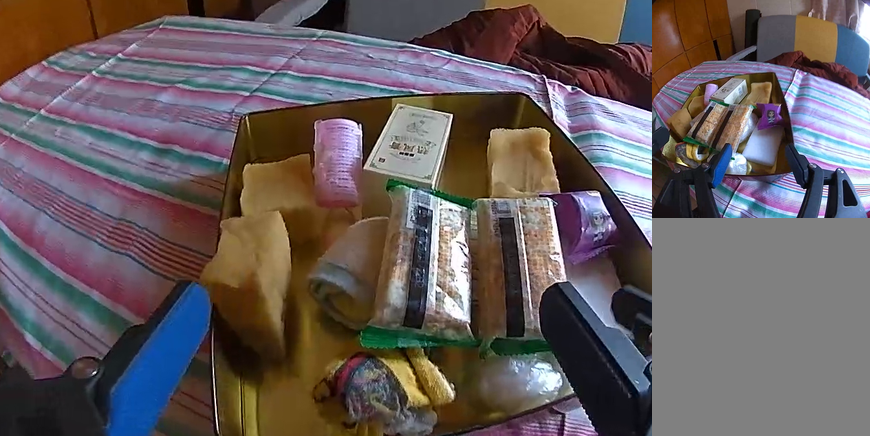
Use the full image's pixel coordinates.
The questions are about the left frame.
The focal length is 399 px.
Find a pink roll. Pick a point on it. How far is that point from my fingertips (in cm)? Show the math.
Where the fingertips would meet: at (373, 269), depth ≈ 13.1 cm
Pink roll: at (338, 156), depth ≈ 28.7 cm
Forward = object depth − fingertip depth = 28.7 − 13.1 = 15.6 cm
Right of the fingertips ≈ -2.5 cm
Down from the fingertips ≈ -4.1 cm
Total distance = √(forward² + right² + down²) = √(15.6² + (-2.5)² + (-4.1)²) = 16.3 cm
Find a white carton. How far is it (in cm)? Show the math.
Pixel: (407, 149)
Edge pixels: (379, 136), (445, 154)
Span in pixels = √((445 − 379)² + (154 − 136)²) = 68 px
Physical span ≈ 5.2 cm
Depth = focal length × physical span ÷ span in pixels = 399 × 5.2 ÷ 68 = 30.5 cm
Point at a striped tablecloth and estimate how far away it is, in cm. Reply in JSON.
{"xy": [116, 125], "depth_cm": 40.6}
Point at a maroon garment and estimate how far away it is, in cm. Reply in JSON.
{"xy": [590, 55], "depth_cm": 59.4}
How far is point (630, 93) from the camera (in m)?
0.554
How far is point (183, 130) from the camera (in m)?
0.399
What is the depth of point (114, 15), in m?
0.785
